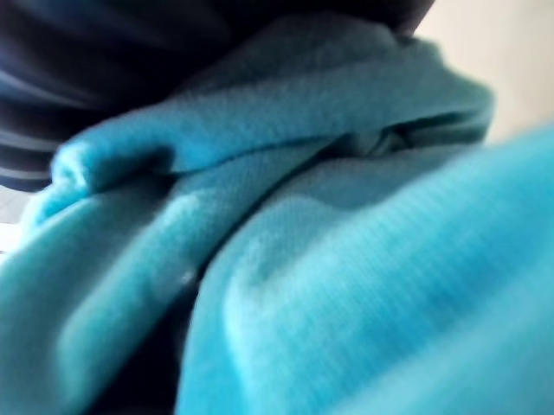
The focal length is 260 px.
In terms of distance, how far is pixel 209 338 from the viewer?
0.130ft

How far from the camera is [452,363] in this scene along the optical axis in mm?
31

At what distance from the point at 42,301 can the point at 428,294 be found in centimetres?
5.8

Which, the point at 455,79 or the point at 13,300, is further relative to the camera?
the point at 455,79

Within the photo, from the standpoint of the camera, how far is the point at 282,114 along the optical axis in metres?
0.048

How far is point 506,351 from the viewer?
0.100 ft

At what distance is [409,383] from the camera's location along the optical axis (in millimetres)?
32

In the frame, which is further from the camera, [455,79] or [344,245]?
[455,79]

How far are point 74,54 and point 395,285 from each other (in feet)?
0.203

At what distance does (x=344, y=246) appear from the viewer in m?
0.040

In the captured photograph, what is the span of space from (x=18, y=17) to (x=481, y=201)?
0.080 m

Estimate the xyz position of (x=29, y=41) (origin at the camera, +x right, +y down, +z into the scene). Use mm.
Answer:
(-36, -26, 38)

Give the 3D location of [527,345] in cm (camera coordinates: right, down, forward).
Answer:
(3.0, 1.5, 3.0)

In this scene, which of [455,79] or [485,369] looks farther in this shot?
[455,79]

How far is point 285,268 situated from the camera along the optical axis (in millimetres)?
42

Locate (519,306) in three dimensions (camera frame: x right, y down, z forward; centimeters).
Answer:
(3.1, 1.1, 3.2)

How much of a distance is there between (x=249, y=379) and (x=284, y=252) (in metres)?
0.018

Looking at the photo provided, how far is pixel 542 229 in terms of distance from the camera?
1.34 inches

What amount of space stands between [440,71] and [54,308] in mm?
89

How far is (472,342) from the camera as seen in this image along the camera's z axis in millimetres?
32

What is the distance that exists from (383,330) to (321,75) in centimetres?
4.5
